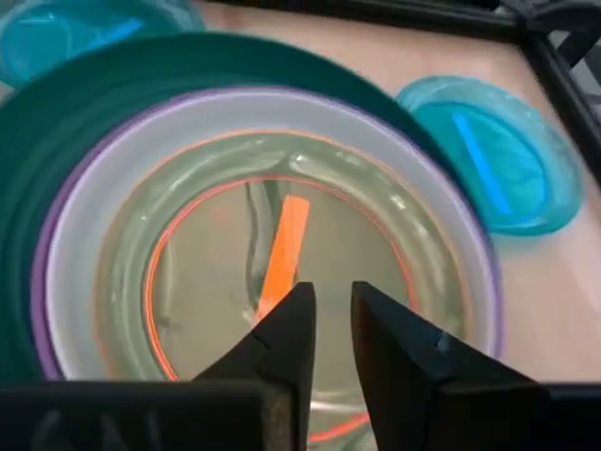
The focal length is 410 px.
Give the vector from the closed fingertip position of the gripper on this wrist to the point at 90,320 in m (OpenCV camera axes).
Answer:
(-0.081, 0.014, 0.030)

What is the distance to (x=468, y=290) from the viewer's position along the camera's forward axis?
0.187 m

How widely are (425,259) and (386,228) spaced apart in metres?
0.024

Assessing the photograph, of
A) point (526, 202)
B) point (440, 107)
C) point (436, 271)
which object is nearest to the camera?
point (436, 271)

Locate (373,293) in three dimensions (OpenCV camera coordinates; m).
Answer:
(0.017, 0.016, 0.097)

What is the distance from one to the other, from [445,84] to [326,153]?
200mm

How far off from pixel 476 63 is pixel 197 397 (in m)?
0.436

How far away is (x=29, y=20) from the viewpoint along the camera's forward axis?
0.958ft

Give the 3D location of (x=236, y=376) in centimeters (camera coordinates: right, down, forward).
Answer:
(-0.9, 2.2, 5.8)

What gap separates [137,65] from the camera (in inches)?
8.31

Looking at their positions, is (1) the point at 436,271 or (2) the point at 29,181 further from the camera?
(1) the point at 436,271

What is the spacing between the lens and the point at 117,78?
0.205 meters

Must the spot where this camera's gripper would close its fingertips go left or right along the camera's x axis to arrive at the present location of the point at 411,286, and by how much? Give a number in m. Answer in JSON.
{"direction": "right", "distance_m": 0.044}

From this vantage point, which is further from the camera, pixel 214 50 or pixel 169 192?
pixel 214 50

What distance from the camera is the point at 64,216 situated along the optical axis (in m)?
0.153

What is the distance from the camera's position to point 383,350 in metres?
0.077

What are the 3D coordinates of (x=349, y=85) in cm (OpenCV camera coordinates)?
(2.9, -8.2, 24.0)

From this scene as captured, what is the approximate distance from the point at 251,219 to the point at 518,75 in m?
0.348

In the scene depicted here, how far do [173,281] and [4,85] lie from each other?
20.7 centimetres

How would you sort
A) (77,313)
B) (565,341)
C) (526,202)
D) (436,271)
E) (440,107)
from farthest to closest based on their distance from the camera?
(440,107) → (526,202) → (565,341) → (436,271) → (77,313)

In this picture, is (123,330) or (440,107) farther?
(440,107)

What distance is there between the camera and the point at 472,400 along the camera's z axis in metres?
0.048

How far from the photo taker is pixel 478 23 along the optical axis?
40.6 cm

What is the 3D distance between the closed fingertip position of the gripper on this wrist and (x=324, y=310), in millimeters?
71

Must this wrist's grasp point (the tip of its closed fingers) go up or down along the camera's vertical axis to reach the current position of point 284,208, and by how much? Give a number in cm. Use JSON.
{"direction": "up", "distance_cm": 2.7}

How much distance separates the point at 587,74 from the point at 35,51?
2667 mm

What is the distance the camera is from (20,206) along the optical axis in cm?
16.2
